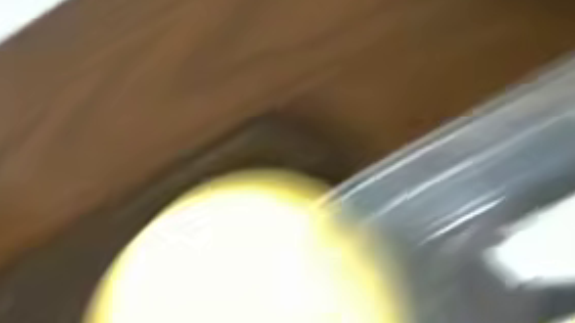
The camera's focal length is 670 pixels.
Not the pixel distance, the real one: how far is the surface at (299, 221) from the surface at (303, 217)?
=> 0.3 cm
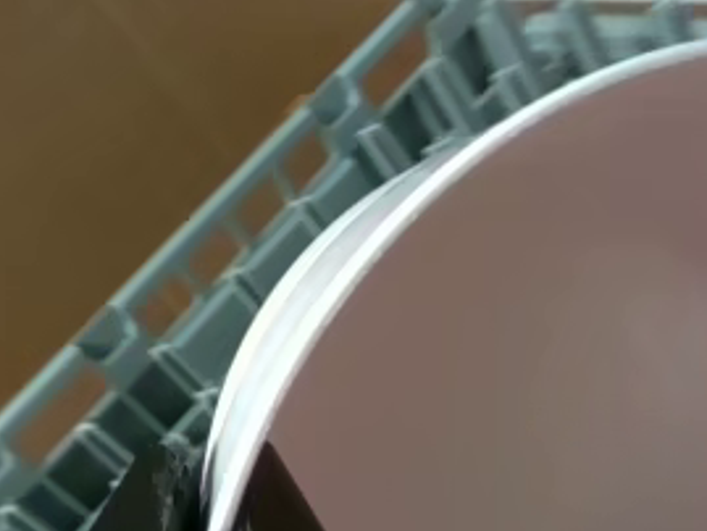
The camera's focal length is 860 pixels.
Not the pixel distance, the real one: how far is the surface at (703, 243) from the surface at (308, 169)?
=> 38.7 cm
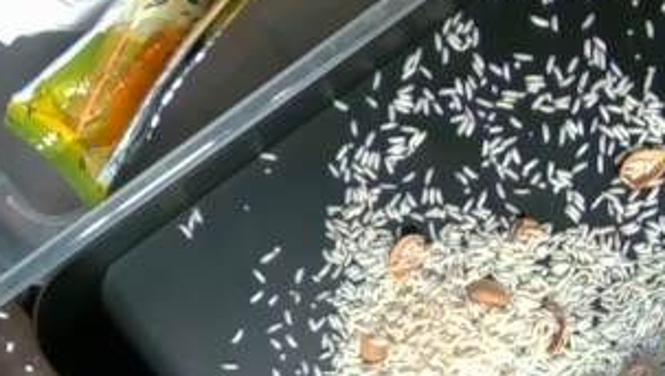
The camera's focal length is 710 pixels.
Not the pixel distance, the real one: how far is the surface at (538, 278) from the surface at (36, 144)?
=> 19.3 cm
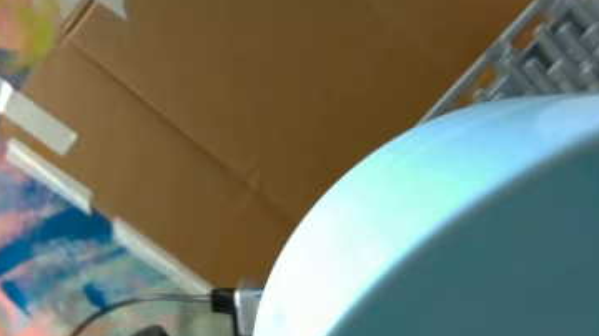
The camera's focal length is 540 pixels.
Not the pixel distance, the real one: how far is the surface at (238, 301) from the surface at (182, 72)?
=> 58.2 cm
